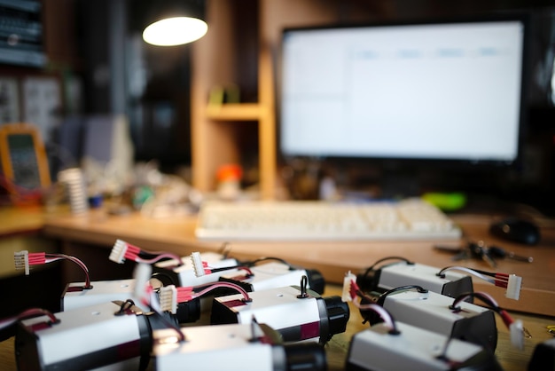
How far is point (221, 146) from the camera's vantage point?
5.19ft

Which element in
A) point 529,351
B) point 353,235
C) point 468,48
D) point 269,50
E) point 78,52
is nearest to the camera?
point 529,351

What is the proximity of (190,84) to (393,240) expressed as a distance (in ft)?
3.67

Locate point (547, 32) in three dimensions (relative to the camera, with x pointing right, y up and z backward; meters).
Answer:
(0.74, 0.42, -1.36)

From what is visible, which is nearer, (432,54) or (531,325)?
(531,325)

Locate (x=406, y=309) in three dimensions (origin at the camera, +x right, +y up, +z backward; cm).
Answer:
(14, -13, -54)

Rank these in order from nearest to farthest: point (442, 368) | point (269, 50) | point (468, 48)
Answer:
point (442, 368) < point (468, 48) < point (269, 50)

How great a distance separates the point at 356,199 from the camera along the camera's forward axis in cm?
134

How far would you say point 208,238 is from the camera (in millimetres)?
987

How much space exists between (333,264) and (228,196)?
618 millimetres

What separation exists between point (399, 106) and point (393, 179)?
20 cm

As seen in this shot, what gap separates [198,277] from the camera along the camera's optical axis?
63cm

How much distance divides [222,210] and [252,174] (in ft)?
1.84

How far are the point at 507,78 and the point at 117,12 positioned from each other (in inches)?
58.2

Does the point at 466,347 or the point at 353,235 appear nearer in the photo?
the point at 466,347

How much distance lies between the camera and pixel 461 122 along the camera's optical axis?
47.5 inches

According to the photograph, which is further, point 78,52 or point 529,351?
point 78,52

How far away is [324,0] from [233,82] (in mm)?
395

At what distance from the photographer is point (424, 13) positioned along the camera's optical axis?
1620mm

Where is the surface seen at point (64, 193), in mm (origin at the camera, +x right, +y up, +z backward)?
(-617, -22, -1446)

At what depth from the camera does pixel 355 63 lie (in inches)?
50.1

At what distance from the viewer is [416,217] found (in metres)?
1.05

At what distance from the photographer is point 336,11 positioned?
1.64 meters
